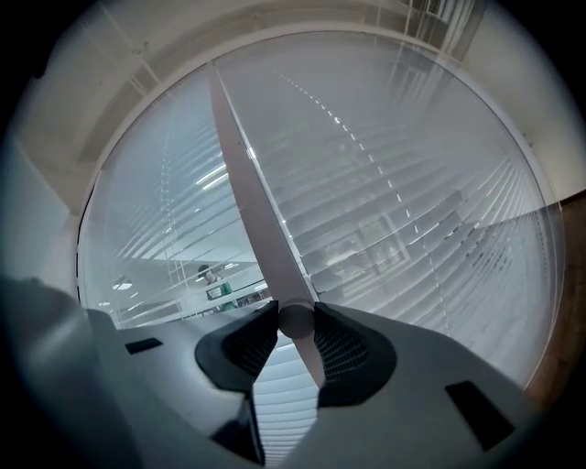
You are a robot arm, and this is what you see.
Q: Check: the small round blind knob located at (295, 321) nearer than 0.17m to camera? Yes or no?
A: yes
Q: From the camera's point of view, is the surface at (205, 114) or the surface at (323, 104) farther away?
A: the surface at (205, 114)
Q: Find the distance between the surface at (383, 332) and the camera. [meters]
A: 0.049m
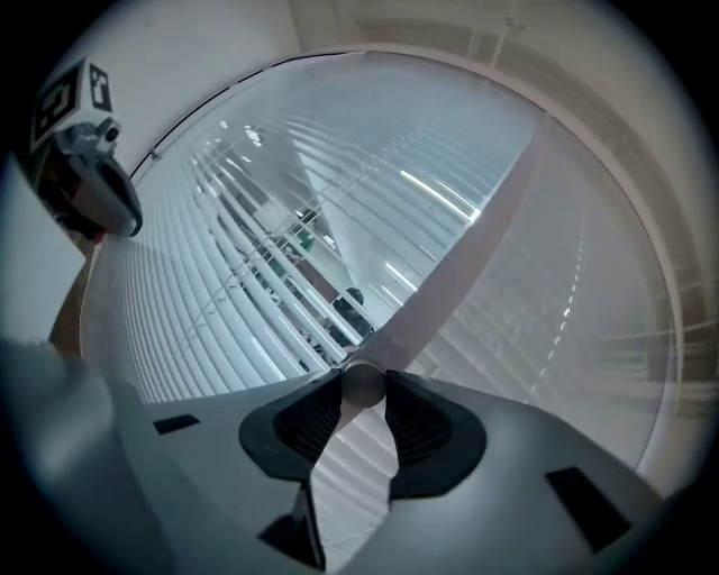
Q: Check: the surface at (402, 381) nearer than 0.2m to camera? Yes or no?
A: yes
Q: Find the distance between the thin tilt wand located at (449, 264) and the camera. [meters]
A: 0.128m
